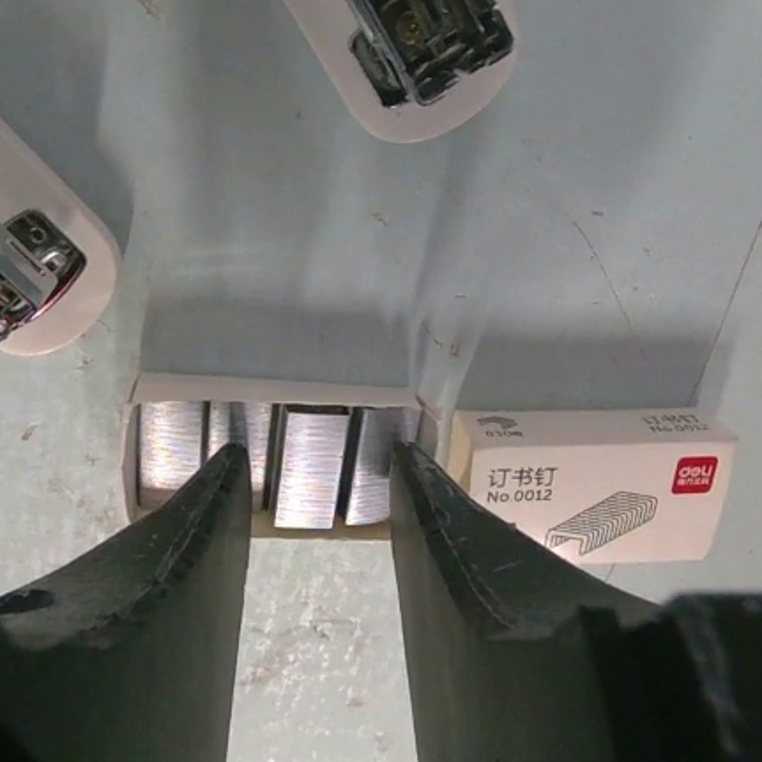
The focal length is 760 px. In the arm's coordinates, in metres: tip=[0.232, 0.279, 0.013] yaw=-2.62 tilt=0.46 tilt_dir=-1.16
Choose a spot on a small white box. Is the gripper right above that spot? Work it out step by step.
Small white box: pixel (603, 480)
Where the gripper would land: (317, 461)
Gap right in the image ≈ 0.055 m
Gap up in the image ≈ -0.004 m
Image right, in the arm's axes = (cos(yaw), sin(yaw)) = (cos(-2.62), sin(-2.62)) = (-0.867, -0.498)
Image up, in the arm's axes = (-sin(yaw), cos(yaw)) = (0.498, -0.867)
Move = gap right × image right + gap up × image up = 0.055 × (-0.867, -0.498) + (-0.004) × (0.498, -0.867) = (-0.050, -0.024) m
New position = tip + move = (0.232, 0.279) + (-0.050, -0.024) = (0.182, 0.255) m
Distance to move = √((-0.050)² + (-0.024)²) = 0.055 m
Lined up (within 0.02 m)? 0.055 ≥ 0.02, so no
